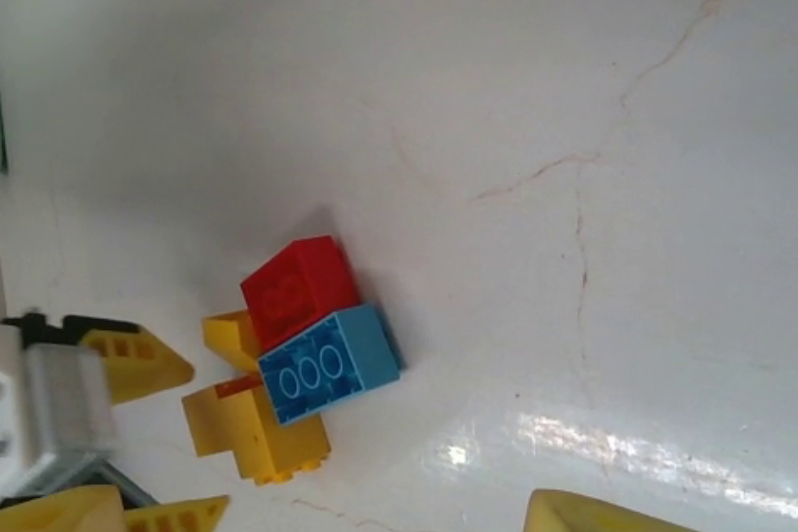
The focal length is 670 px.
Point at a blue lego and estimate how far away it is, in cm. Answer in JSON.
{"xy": [339, 358], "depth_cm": 25.2}
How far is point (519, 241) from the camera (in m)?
0.21
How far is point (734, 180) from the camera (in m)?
0.16
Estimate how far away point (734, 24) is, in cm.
15.4
